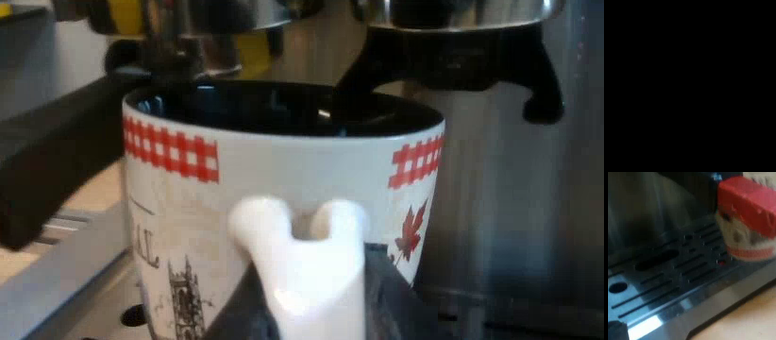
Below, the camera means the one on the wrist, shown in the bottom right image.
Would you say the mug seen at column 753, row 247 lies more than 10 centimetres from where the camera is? yes
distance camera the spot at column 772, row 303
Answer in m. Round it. 0.34 metres
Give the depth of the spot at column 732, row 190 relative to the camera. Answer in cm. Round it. 16 centimetres
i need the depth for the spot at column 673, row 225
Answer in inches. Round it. 15 inches
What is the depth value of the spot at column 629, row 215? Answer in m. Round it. 0.34 metres
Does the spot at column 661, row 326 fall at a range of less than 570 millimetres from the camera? yes
